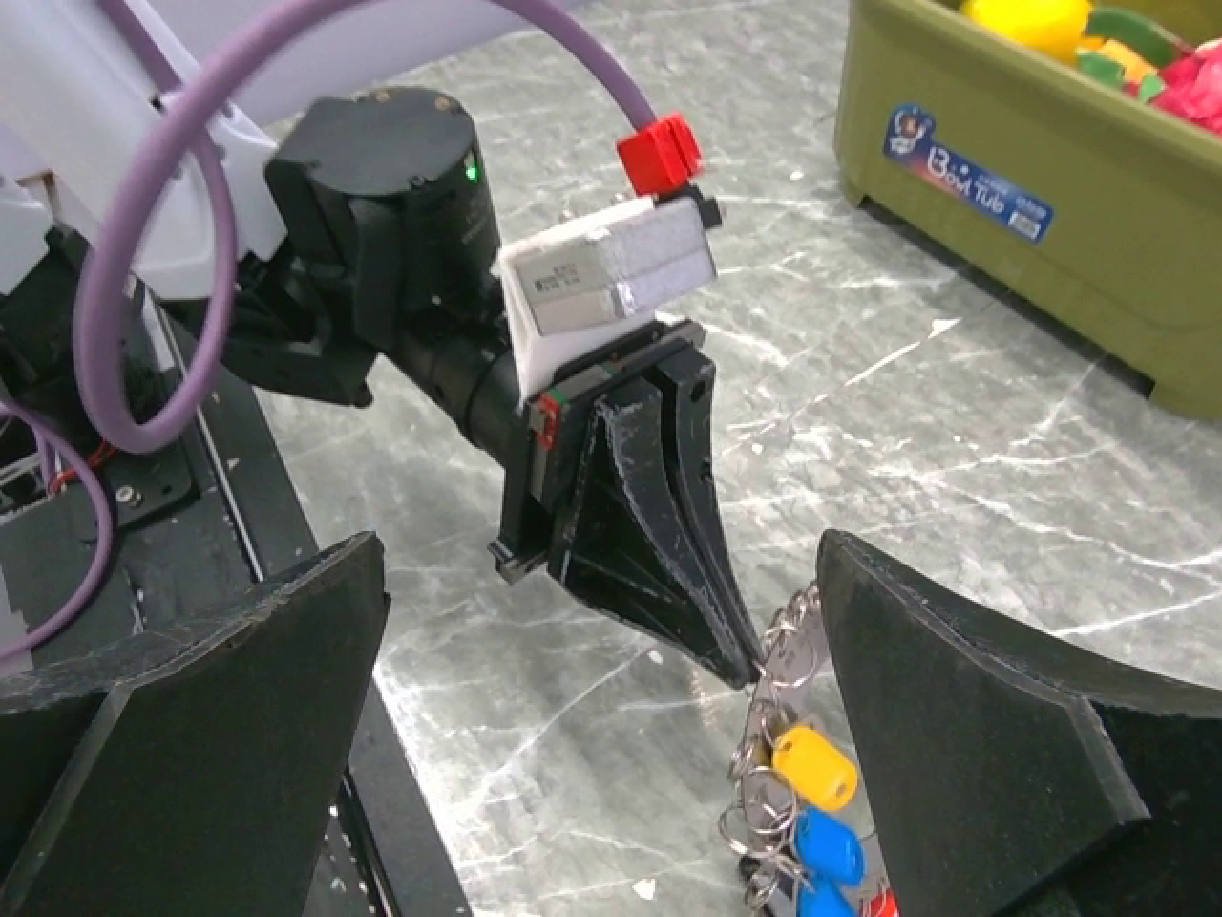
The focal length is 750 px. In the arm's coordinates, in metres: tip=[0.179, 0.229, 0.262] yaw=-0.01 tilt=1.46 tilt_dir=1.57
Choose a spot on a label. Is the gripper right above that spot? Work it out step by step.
Label: at (909, 144)
Where the gripper would land: (652, 782)
Error right in the image ≈ 0.171 m
Error up in the image ≈ 0.363 m
Image right, in the arm's axes = (cos(yaw), sin(yaw)) = (cos(-0.01), sin(-0.01)) = (1.000, -0.010)
Image up, in the arm's axes = (-sin(yaw), cos(yaw)) = (0.010, 1.000)
Move = error right × image right + error up × image up = 0.171 × (1.000, -0.010) + 0.363 × (0.010, 1.000) = (0.175, 0.361) m
Goal = tip + move = (0.179, 0.229) + (0.175, 0.361) = (0.354, 0.590) m
Length of the move = √(0.175² + 0.361²) = 0.401 m
Lined up (within 0.02 m)? 0.401 ≥ 0.02, so no
